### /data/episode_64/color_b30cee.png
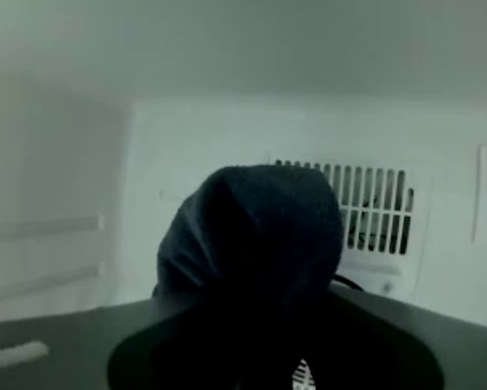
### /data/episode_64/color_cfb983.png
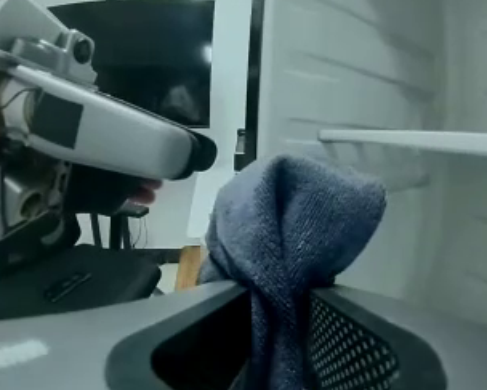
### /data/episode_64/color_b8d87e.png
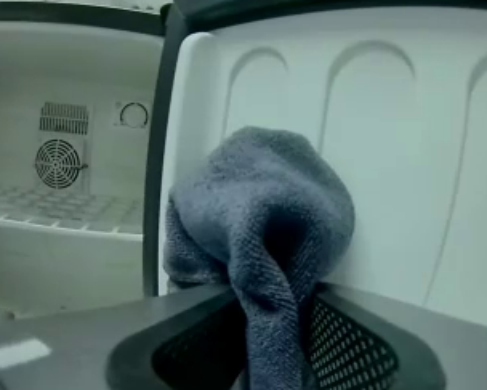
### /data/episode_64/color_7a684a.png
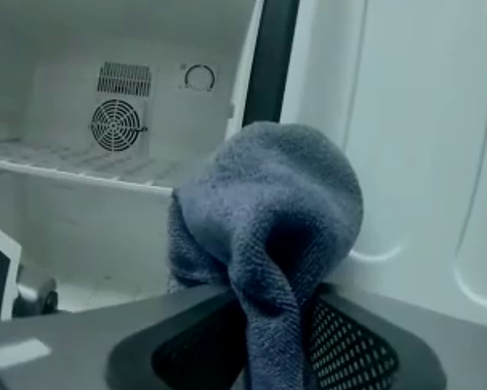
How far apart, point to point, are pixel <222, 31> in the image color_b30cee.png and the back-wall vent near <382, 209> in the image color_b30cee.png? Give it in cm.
The distance of pixel <222, 31> in the image color_b30cee.png from the back-wall vent near <382, 209> in the image color_b30cee.png is about 11.5 cm.
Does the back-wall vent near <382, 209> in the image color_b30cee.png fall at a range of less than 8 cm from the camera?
No
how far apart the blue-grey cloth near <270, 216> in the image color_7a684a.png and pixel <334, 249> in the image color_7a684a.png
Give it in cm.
The distance separating the blue-grey cloth near <270, 216> in the image color_7a684a.png and pixel <334, 249> in the image color_7a684a.png is roughly 3.1 cm.
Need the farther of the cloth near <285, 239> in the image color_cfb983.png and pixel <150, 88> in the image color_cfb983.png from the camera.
Of the cloth near <285, 239> in the image color_cfb983.png and pixel <150, 88> in the image color_cfb983.png, the one sitting further away is pixel <150, 88> in the image color_cfb983.png.
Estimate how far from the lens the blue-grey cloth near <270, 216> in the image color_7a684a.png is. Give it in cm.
From the lens, the blue-grey cloth near <270, 216> in the image color_7a684a.png is about 8.2 cm away.
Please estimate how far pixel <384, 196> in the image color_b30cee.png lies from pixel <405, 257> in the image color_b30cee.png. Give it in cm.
The real-world distance between pixel <384, 196> in the image color_b30cee.png and pixel <405, 257> in the image color_b30cee.png is approximately 3.6 cm.
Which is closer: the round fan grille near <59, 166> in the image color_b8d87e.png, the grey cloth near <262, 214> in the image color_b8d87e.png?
Between the round fan grille near <59, 166> in the image color_b8d87e.png and the grey cloth near <262, 214> in the image color_b8d87e.png, the one closer to the camera is the grey cloth.
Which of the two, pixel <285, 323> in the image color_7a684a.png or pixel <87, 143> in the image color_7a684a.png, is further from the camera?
Of pixel <285, 323> in the image color_7a684a.png and pixel <87, 143> in the image color_7a684a.png, the camera is farther from pixel <87, 143> in the image color_7a684a.png.
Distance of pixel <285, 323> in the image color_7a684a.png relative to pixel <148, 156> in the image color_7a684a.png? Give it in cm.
A straight line from pixel <148, 156> in the image color_7a684a.png to pixel <285, 323> in the image color_7a684a.png would be 35.6 cm long.
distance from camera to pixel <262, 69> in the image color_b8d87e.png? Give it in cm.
The estimated depth of pixel <262, 69> in the image color_b8d87e.png from the camera is 12.1 cm.
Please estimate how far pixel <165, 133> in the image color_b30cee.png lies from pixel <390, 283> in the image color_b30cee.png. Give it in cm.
The distance from pixel <165, 133> in the image color_b30cee.png to pixel <390, 283> in the image color_b30cee.png is 17.9 cm.
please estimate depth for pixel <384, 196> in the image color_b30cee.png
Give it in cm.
The depth of pixel <384, 196> in the image color_b30cee.png is 11.6 cm.
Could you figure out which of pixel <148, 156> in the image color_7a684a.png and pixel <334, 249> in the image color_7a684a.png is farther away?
Ranking pixel <148, 156> in the image color_7a684a.png and pixel <334, 249> in the image color_7a684a.png by depth, the farther comes out as pixel <148, 156> in the image color_7a684a.png.
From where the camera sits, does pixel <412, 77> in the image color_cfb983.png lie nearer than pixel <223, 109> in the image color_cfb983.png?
Yes
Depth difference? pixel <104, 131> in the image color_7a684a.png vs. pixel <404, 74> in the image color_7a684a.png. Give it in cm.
The range offset of pixel <104, 131> in the image color_7a684a.png beyond pixel <404, 74> in the image color_7a684a.png is 27.7 cm.
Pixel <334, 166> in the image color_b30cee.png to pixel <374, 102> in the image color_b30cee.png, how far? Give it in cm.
Pixel <334, 166> in the image color_b30cee.png and pixel <374, 102> in the image color_b30cee.png are 4.2 cm apart.
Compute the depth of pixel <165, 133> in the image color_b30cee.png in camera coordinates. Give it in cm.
From where the picture was taken, pixel <165, 133> in the image color_b30cee.png is about 17.9 cm away.
